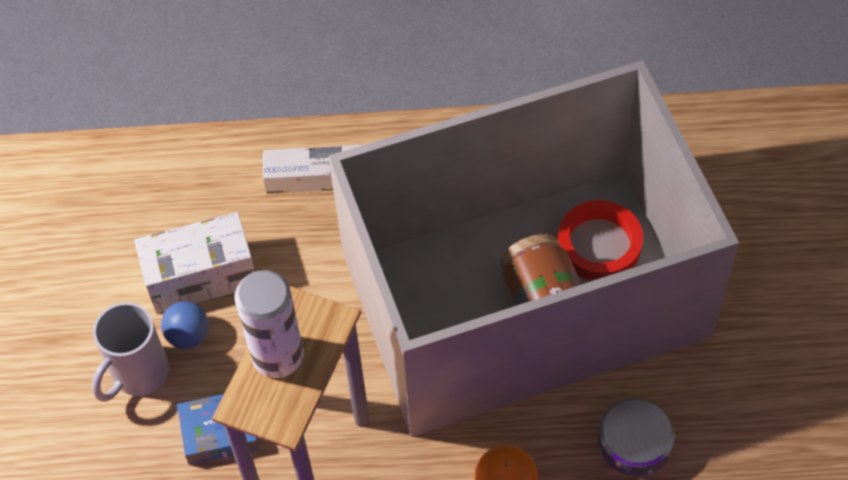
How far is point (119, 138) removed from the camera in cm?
204.6

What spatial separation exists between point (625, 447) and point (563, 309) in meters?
0.199

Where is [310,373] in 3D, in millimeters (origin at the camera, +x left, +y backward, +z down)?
(115, -1588, 135)

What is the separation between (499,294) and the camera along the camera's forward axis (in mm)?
1908

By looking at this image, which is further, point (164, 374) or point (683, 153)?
point (164, 374)

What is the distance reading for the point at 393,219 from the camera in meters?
1.898

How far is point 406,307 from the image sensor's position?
6.242ft

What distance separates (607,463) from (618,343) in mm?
137

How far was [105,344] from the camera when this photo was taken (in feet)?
5.996

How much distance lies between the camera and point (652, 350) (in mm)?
1847

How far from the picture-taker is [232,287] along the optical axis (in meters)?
1.912

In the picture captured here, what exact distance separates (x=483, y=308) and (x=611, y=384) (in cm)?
18.0

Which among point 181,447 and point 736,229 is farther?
point 736,229

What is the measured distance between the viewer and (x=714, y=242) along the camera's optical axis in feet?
5.529

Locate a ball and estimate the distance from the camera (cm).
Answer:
(184, 325), 184.2 cm

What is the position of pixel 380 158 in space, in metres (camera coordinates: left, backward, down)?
(0.049, -1.779, -0.092)

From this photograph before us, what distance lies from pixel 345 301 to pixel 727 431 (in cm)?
47.9

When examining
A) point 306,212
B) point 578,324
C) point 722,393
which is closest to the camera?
point 578,324
